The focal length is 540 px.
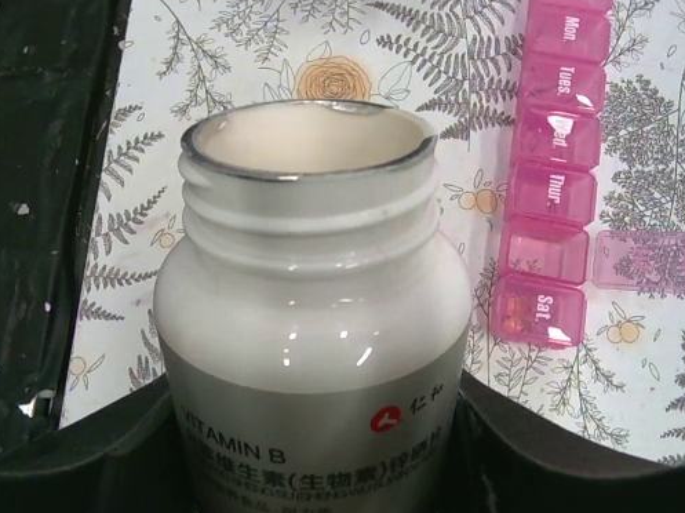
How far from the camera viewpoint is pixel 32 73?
28.3 centimetres

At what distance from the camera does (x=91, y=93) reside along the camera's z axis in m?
0.283

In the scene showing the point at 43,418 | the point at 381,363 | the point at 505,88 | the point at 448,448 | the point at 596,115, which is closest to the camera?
the point at 381,363

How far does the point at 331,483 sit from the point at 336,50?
25.9cm

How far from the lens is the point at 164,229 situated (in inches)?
10.47

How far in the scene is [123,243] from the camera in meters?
0.263

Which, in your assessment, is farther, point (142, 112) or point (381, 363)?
point (142, 112)

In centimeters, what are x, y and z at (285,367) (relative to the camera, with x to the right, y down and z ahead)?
(-0.7, 1.4, 6.8)

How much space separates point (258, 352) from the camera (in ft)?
0.224

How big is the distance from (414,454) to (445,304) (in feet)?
0.079

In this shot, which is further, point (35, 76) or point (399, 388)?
point (35, 76)

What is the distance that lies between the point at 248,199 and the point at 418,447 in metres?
0.046

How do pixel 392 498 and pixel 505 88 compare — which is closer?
pixel 392 498

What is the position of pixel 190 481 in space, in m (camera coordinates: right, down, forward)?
(-0.029, 0.044, 0.102)

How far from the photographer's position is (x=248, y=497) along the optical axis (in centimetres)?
8.1

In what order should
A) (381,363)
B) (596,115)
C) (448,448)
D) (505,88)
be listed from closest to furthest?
1. (381,363)
2. (448,448)
3. (596,115)
4. (505,88)

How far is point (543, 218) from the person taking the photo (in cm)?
25.5

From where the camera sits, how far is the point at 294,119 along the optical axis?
8.6 centimetres

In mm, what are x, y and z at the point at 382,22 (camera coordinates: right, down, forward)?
(21, -126, 299)

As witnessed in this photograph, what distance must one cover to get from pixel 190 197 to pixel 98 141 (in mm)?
239

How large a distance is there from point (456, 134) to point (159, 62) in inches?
6.34

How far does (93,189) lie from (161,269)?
0.216 meters

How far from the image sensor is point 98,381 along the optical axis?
0.813 ft
